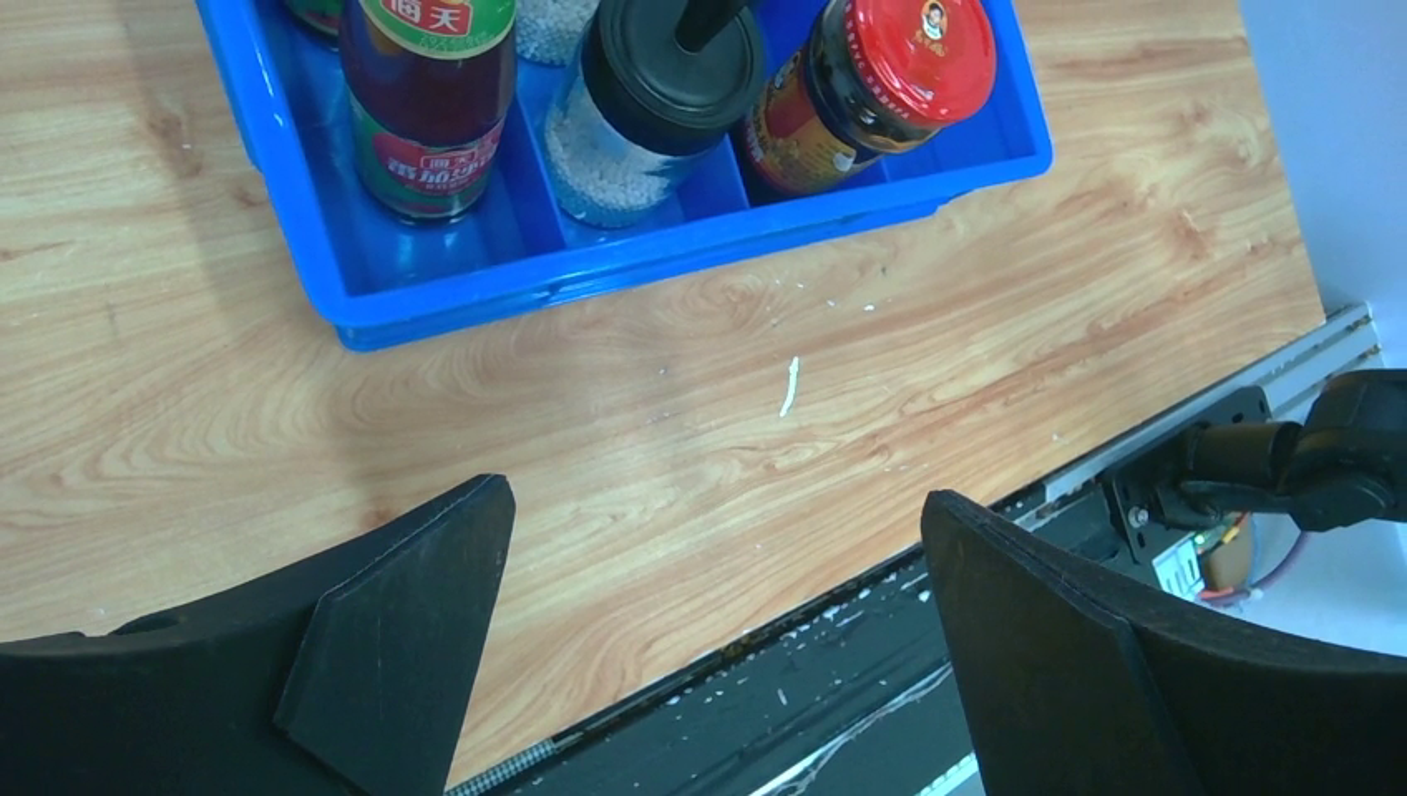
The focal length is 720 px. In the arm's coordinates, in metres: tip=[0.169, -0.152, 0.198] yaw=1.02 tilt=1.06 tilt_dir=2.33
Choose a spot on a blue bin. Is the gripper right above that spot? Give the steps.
Blue bin: pixel (520, 239)
Spot straight below the gripper: (537, 494)
Offset right in the image ≈ -0.016 m
Offset up in the image ≈ 0.114 m
Image right, in the arm's axes = (cos(yaw), sin(yaw)) = (cos(1.02), sin(1.02)) = (0.523, 0.852)
Image up, in the arm's axes = (-sin(yaw), cos(yaw)) = (-0.852, 0.523)
Move = offset right * image right + offset up * image up = -0.016 * (0.523, 0.852) + 0.114 * (-0.852, 0.523) = (-0.105, 0.046) m
Goal = tip + move = (0.169, -0.152) + (-0.105, 0.046) = (0.064, -0.106) m
Length of the move = sqrt((-0.105)^2 + 0.046^2) = 0.115 m
Lined up (within 0.02 m)? 0.115 >= 0.02, so no
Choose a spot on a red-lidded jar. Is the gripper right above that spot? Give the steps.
Red-lidded jar: pixel (886, 78)
Spot straight below the gripper: (537, 494)
Offset right in the image ≈ 0.086 m
Offset up in the image ≈ 0.145 m
Image right, in the arm's axes = (cos(yaw), sin(yaw)) = (cos(1.02), sin(1.02)) = (0.523, 0.852)
Image up, in the arm's axes = (-sin(yaw), cos(yaw)) = (-0.852, 0.523)
Move = offset right * image right + offset up * image up = 0.086 * (0.523, 0.852) + 0.145 * (-0.852, 0.523) = (-0.079, 0.149) m
Goal = tip + move = (0.169, -0.152) + (-0.079, 0.149) = (0.090, -0.003) m
Length of the move = sqrt((-0.079)^2 + 0.149^2) = 0.169 m
Lined up (within 0.02 m)? 0.169 >= 0.02, so no
